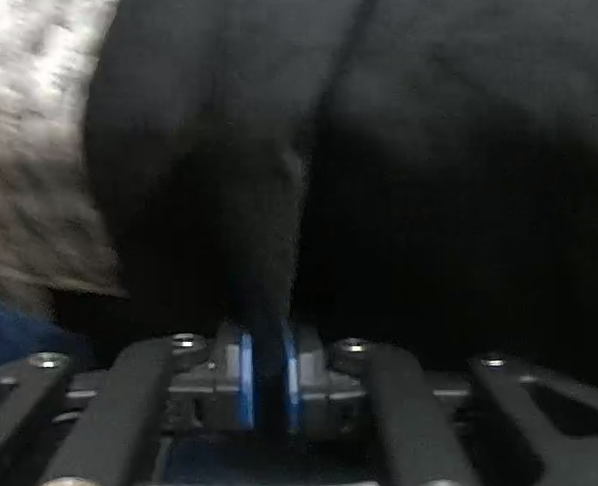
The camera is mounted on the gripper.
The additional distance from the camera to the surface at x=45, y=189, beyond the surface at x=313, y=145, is 89 mm.
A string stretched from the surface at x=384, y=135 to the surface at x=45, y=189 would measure 143 mm.
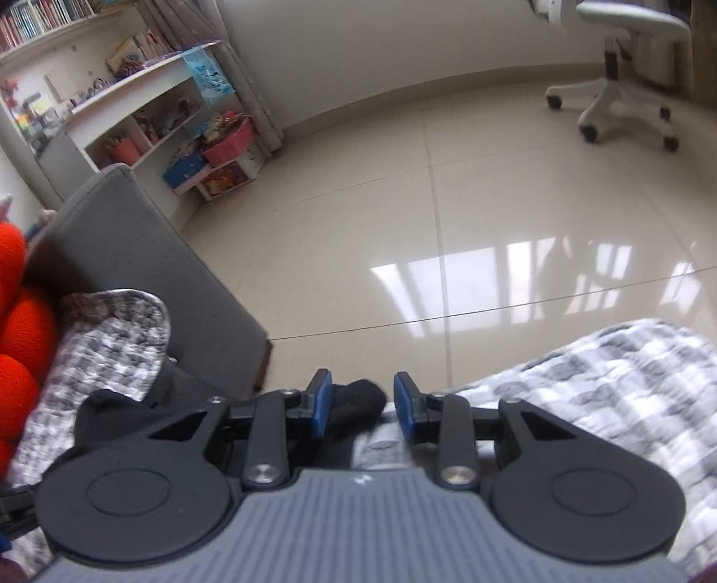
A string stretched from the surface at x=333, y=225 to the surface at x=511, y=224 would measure 527 mm.
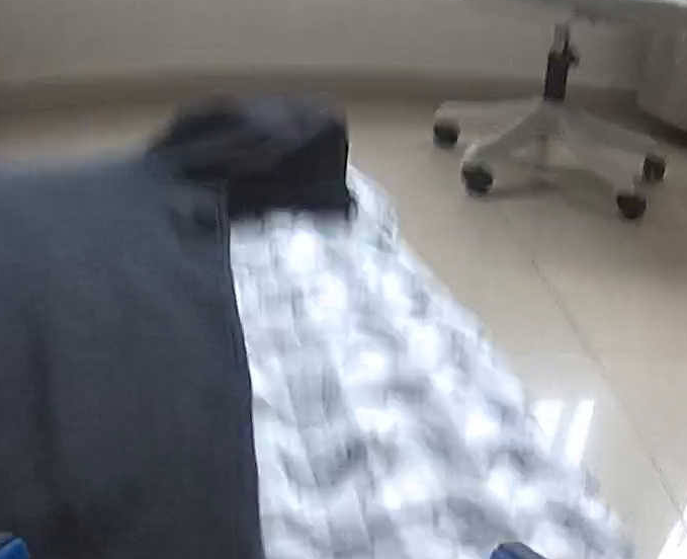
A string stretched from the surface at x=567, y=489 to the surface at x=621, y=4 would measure 1342 mm.
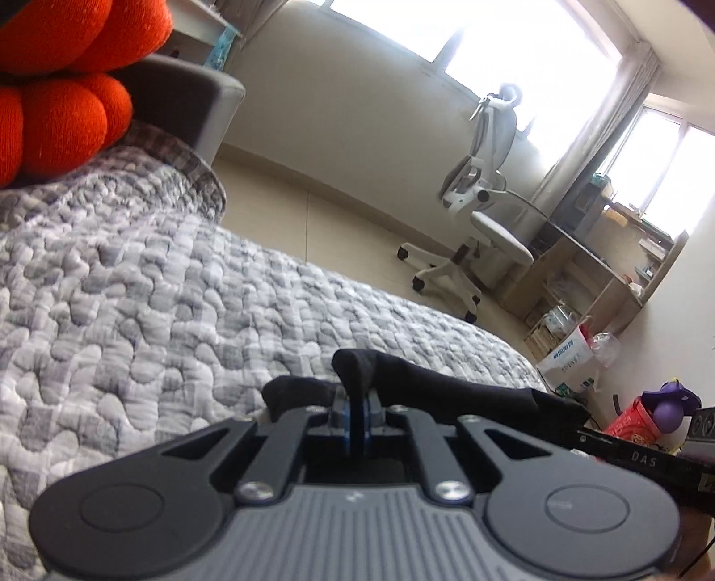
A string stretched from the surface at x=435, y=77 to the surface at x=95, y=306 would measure 2167 mm.
